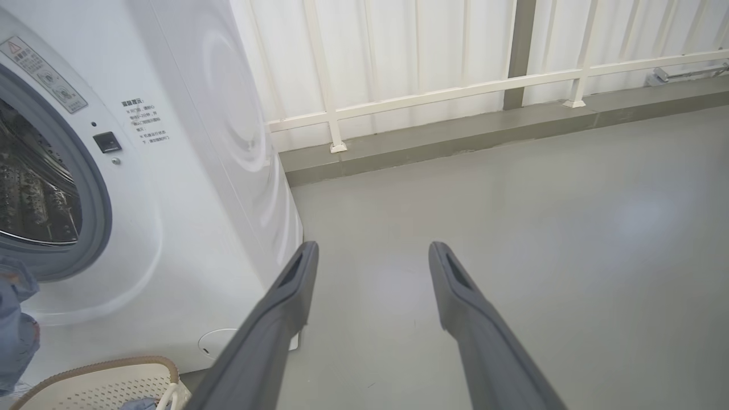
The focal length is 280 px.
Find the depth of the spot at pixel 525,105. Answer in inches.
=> 50.5 in
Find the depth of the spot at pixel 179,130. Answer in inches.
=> 11.3 in
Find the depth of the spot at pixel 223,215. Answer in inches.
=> 13.7 in
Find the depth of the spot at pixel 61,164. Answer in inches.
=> 13.2 in
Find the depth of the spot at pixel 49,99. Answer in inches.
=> 10.5 in
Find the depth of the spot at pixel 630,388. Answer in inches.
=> 15.8 in
